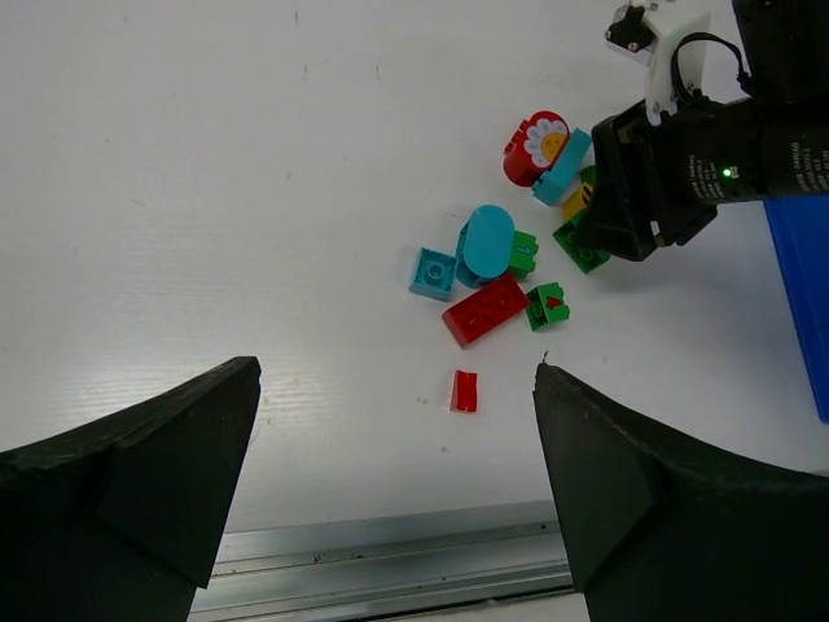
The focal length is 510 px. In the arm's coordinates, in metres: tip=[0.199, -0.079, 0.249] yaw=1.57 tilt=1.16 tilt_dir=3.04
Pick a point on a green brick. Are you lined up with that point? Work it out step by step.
Green brick: pixel (545, 297)
Spot straight below the gripper: (337, 423)
Error right in the image ~ 0.157 m
Error up in the image ~ 0.097 m
Image right, in the arm's axes = (cos(yaw), sin(yaw)) = (cos(1.57), sin(1.57)) = (0.001, 1.000)
Image up, in the arm's axes = (-sin(yaw), cos(yaw)) = (-1.000, 0.001)
Move = error right * image right + error up * image up = 0.157 * (0.001, 1.000) + 0.097 * (-1.000, 0.001) = (-0.097, 0.157) m
New position = tip + move = (0.199, -0.079) + (-0.097, 0.157) = (0.102, 0.078) m
Length of the move = sqrt((-0.097)**2 + 0.157**2) = 0.185 m
Lined up (within 0.02 m)? 0.185 >= 0.02, so no
